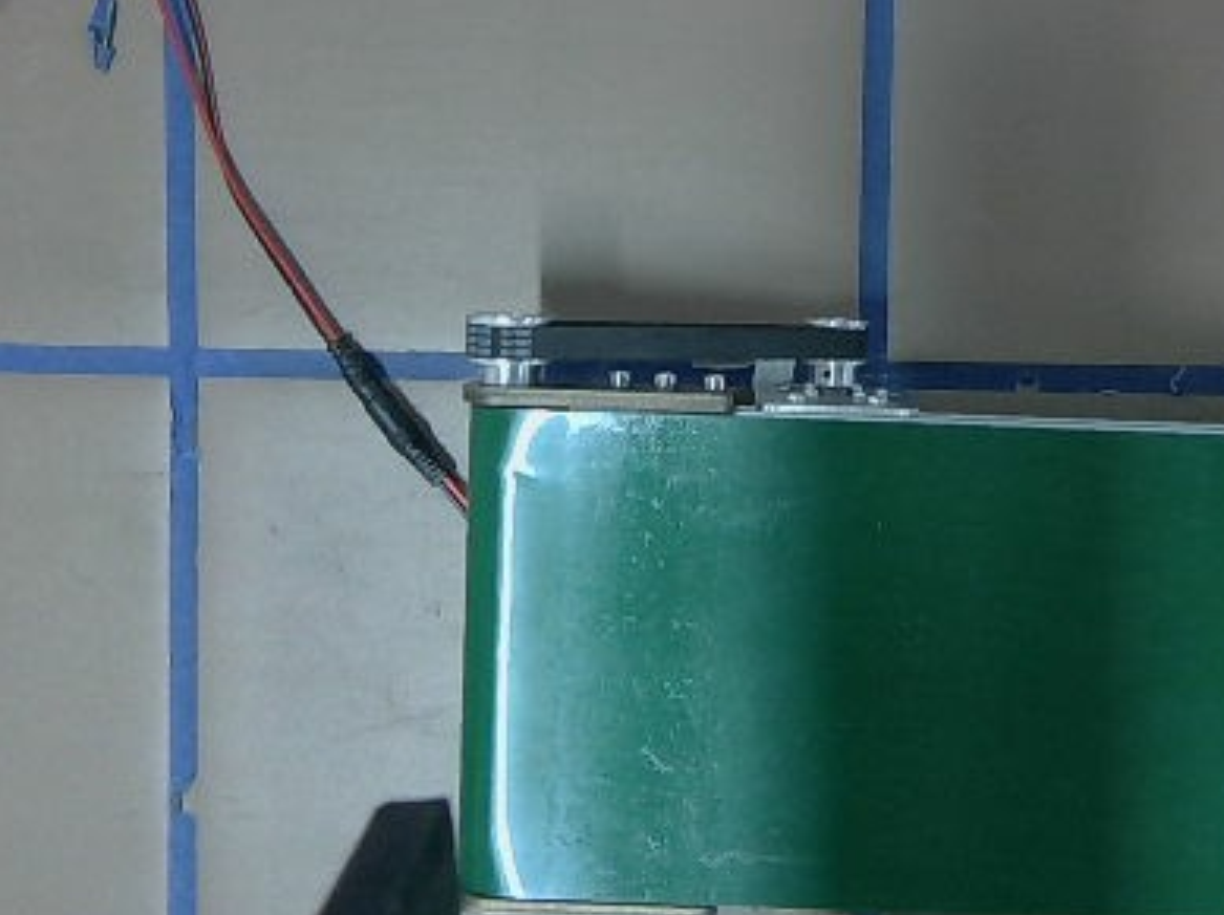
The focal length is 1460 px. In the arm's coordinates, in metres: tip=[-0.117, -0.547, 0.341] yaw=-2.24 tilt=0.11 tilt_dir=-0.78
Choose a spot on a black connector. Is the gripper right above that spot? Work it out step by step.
Black connector: at (385, 404)
Where the gripper would land: (816, 489)
Gap right in the picture ≈ -0.145 m
Gap up in the picture ≈ 0.024 m
Picture right, in the arm's axes = (cos(yaw), sin(yaw)) = (cos(-2.24), sin(-2.24)) = (-0.620, -0.784)
Picture up, in the arm's axes = (-sin(yaw), cos(yaw)) = (0.784, -0.620)
Move = gap right × picture right + gap up × picture up = -0.145 × (-0.620, -0.784) + 0.024 × (0.784, -0.620) = (0.109, 0.099) m
Target = tip + move = (-0.117, -0.547) + (0.109, 0.099) = (-0.008, -0.448) m
Length of the move = √(0.109² + 0.099²) = 0.147 m
Lined up (within 0.02 m)? 0.147 ≥ 0.02, so no
